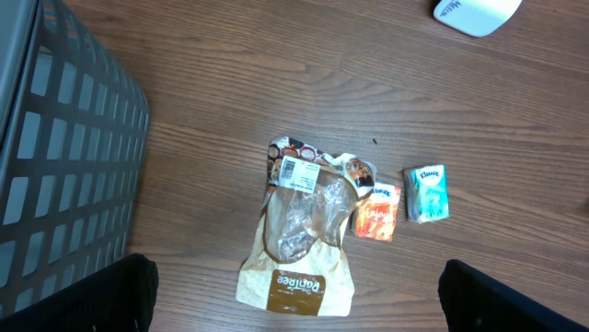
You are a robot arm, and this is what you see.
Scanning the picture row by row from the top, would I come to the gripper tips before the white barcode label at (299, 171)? no
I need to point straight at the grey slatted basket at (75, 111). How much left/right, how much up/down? left 15.4 centimetres, then up 1.6 centimetres
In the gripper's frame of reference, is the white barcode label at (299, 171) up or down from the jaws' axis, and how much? down 9.9 centimetres
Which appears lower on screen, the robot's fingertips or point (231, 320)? point (231, 320)
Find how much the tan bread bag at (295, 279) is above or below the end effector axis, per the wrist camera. down 21.9 centimetres
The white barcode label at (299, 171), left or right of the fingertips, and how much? right 0.4 centimetres
